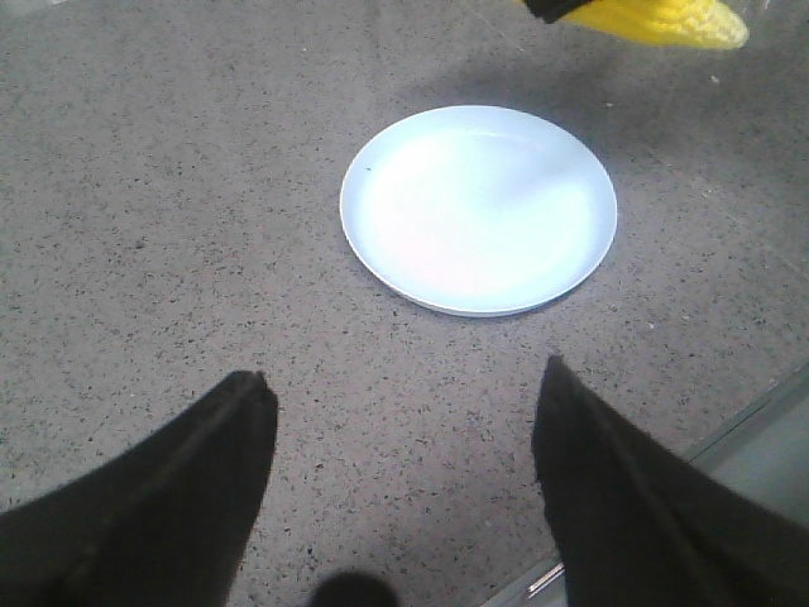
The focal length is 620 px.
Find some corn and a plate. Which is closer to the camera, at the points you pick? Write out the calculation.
Corn: pixel (703, 24), depth ≈ 30.9 cm
Plate: pixel (478, 209), depth ≈ 42.7 cm
Comparison: 30.9 < 42.7
Closer to the camera: corn
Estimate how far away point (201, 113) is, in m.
0.501
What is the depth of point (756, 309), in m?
0.379
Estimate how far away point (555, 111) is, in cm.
49.0
